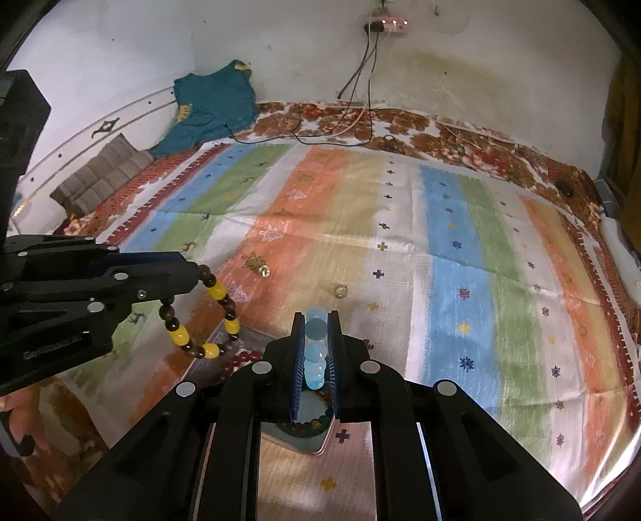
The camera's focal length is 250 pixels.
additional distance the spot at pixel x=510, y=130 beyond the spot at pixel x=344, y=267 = 31.3 cm.
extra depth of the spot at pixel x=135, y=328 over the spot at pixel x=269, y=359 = 19.5 cm.
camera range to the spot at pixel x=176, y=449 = 4.0 cm.
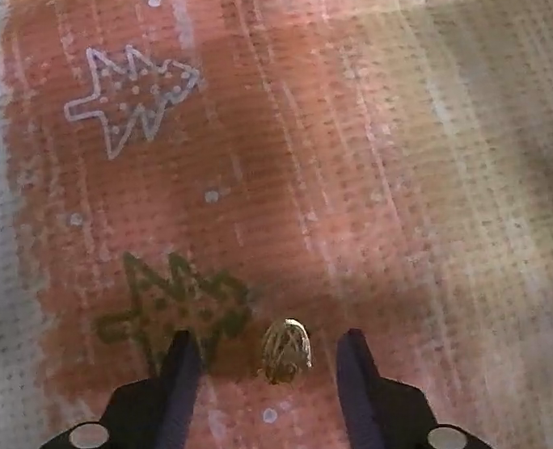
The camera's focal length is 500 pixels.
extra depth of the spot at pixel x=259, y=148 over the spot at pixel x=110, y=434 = 6.0 cm.
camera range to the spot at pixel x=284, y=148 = 14.0 cm.
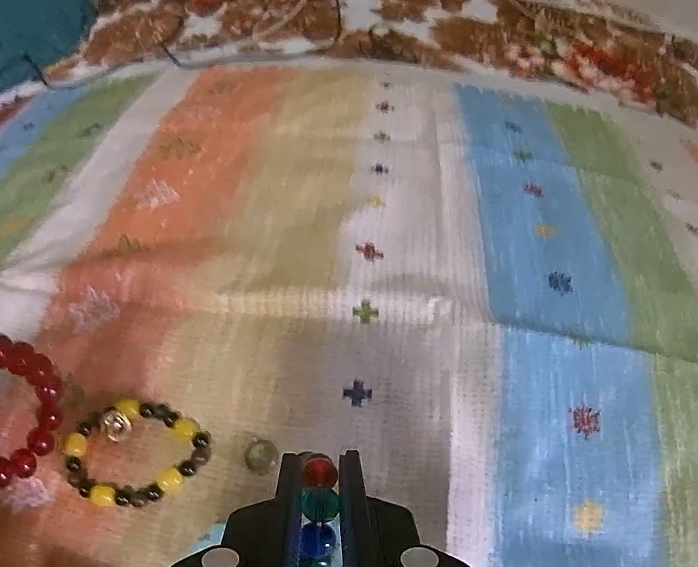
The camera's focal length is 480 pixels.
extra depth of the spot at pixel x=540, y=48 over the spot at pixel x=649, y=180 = 19.8 cm.
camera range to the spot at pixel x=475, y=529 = 21.1 cm.
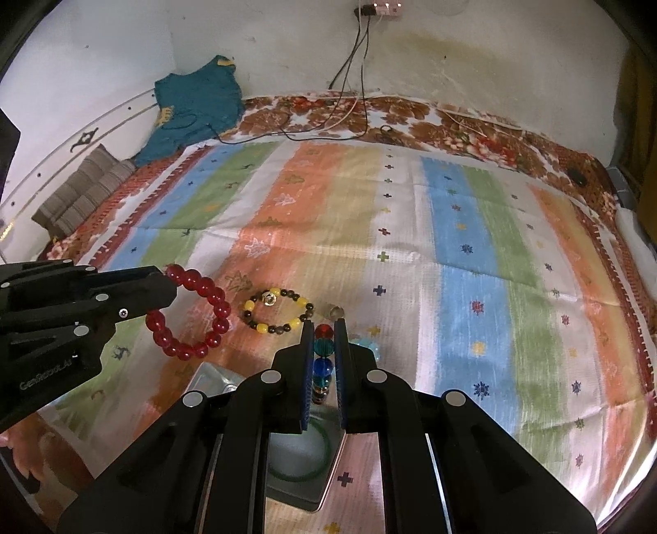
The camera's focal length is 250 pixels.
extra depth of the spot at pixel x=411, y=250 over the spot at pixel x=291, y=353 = 27.2 cm.
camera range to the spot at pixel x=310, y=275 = 34.7 cm.
